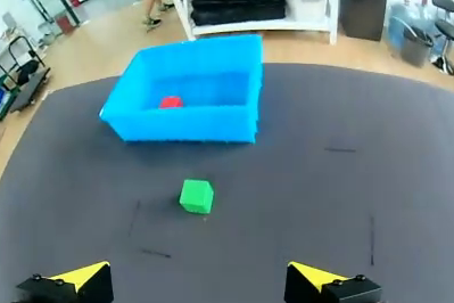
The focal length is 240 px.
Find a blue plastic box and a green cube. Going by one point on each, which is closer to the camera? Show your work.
Blue plastic box: at (213, 72), depth ≈ 39.9 cm
Green cube: at (198, 194), depth ≈ 27.6 cm
Depths: 27.6 < 39.9
Closer to the camera: green cube
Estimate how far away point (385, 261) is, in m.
0.206
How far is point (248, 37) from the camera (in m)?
0.319
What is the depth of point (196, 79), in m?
0.406
